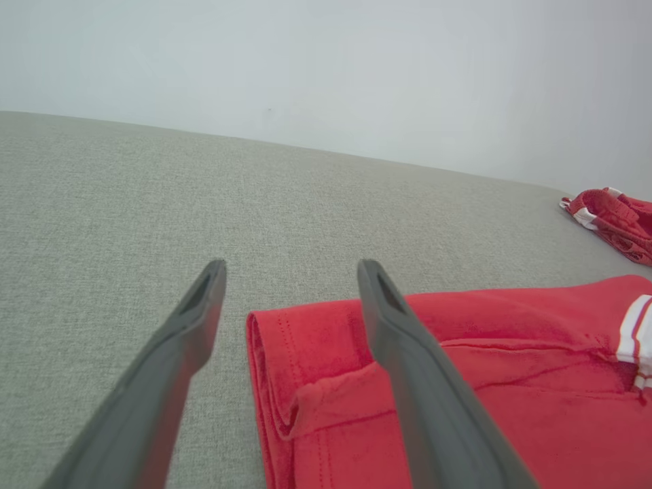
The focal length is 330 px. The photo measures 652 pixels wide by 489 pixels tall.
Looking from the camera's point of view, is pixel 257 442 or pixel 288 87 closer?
pixel 257 442

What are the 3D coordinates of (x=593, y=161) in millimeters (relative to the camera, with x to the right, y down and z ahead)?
(632, -195, 819)

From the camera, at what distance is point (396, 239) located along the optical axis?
30.0 cm

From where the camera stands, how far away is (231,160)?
0.335 meters

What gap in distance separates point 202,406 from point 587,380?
0.263 m

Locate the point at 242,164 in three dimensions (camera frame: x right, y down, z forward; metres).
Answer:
(-0.086, -0.084, 0.333)

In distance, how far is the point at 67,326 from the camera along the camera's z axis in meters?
0.153

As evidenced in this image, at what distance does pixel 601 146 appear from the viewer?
0.795m

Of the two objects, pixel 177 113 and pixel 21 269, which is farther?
pixel 177 113

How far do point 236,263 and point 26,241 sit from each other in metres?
0.133

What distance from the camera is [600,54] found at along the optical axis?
0.645 metres

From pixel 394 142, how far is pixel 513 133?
0.856ft

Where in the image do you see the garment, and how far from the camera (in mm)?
(499,353), 214 mm

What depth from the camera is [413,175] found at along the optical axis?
17.56 inches

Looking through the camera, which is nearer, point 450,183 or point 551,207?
point 450,183

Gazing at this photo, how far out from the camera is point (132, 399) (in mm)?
56

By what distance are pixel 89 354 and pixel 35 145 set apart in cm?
23.6

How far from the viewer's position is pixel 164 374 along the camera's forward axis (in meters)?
0.061
